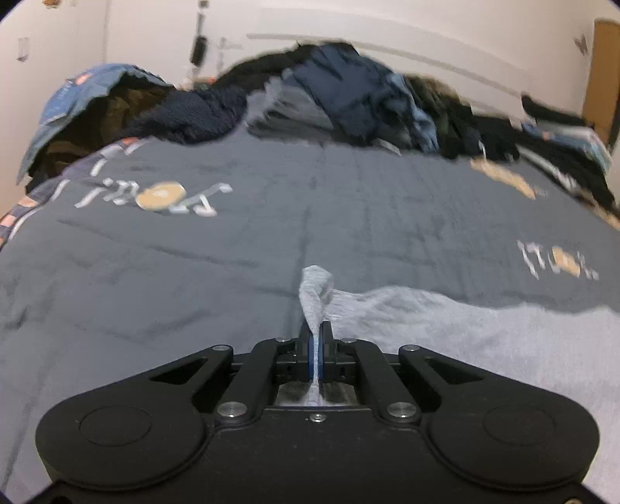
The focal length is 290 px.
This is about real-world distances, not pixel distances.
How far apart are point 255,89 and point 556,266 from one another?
1.07 metres

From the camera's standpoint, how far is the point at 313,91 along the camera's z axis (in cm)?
53.3

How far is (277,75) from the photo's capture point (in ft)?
3.29

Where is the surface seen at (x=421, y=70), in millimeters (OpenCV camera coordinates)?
(555, -999, 1257)

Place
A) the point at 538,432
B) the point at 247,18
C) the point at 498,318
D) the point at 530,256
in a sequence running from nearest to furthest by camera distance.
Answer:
the point at 538,432
the point at 498,318
the point at 530,256
the point at 247,18

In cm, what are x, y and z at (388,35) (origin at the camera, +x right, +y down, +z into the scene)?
(36.9, -116.0, 116.5)

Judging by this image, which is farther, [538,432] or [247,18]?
[247,18]

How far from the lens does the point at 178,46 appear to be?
125.7 cm

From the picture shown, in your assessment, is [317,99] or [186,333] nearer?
[186,333]

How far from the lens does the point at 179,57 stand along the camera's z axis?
1.30 meters

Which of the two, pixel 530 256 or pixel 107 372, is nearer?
pixel 107 372

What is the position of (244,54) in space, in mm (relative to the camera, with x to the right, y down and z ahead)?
(-410, -1122, 1293)

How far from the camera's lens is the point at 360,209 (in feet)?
1.04

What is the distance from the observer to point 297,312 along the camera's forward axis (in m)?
0.19

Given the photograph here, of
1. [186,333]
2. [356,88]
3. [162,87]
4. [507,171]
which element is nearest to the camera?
[186,333]

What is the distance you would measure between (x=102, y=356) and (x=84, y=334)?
0.03m

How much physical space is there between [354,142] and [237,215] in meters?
0.34

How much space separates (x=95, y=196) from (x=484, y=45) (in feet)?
6.13

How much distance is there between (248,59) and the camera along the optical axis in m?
1.11

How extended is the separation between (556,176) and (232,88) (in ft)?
3.48

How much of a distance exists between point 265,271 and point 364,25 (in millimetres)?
1555

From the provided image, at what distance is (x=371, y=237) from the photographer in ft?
0.90

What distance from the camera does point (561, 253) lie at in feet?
1.07
